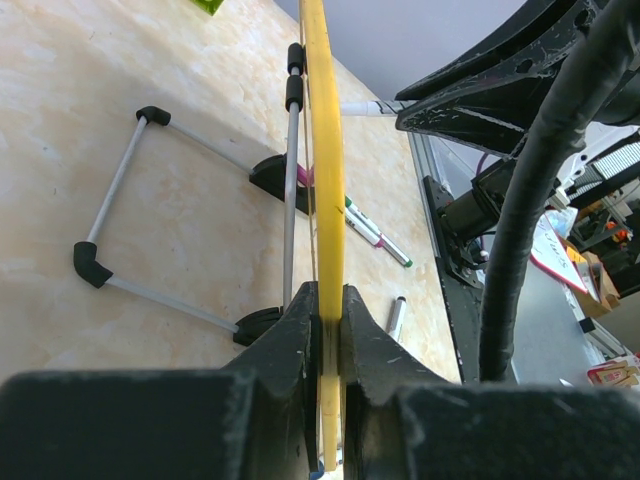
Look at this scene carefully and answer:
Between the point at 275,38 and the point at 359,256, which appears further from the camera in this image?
the point at 275,38

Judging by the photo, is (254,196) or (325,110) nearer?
(325,110)

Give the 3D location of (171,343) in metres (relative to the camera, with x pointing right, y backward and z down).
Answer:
(-0.083, -0.242, 0.058)

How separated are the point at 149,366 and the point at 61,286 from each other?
2.34 inches

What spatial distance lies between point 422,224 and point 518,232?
50.1 cm

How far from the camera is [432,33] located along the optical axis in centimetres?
73.0

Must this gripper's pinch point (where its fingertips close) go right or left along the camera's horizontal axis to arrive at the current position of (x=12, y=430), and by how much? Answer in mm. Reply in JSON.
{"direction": "left", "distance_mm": 26}

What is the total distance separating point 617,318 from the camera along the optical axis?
212.4cm

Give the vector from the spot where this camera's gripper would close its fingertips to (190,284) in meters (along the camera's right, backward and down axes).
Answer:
(-0.084, -0.123, 0.008)

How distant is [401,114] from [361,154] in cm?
29.8

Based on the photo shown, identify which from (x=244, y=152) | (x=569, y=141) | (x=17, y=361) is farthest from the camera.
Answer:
(x=244, y=152)

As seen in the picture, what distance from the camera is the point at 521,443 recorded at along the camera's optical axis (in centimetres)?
3.2

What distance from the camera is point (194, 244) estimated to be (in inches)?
11.48

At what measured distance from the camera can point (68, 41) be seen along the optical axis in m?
0.309

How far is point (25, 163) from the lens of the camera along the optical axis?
0.238m

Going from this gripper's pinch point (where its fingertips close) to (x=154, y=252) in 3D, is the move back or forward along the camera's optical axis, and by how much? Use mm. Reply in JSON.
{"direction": "forward", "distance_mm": 116}

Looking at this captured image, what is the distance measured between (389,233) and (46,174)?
35.4 cm

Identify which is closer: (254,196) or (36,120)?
(36,120)

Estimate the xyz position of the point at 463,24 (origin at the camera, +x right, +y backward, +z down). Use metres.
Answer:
(0.243, -0.721, -0.365)

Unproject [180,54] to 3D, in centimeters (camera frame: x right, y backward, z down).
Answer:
(-12.9, -39.9, -17.1)

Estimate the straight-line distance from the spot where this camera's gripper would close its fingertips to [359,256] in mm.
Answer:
286

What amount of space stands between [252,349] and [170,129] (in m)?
0.285

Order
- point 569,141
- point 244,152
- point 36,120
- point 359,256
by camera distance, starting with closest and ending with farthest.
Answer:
point 569,141
point 36,120
point 244,152
point 359,256

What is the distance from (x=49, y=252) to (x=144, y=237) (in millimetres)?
55

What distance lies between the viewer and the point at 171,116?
13.07 inches

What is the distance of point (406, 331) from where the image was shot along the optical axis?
418mm

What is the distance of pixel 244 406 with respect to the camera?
3.6 centimetres
